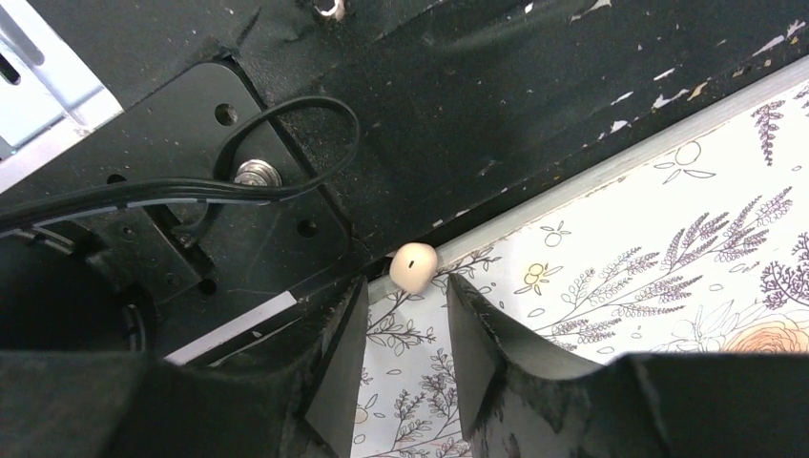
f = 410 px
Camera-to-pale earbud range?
The camera is 14.1 cm from the pale earbud.
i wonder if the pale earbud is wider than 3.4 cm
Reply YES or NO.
NO
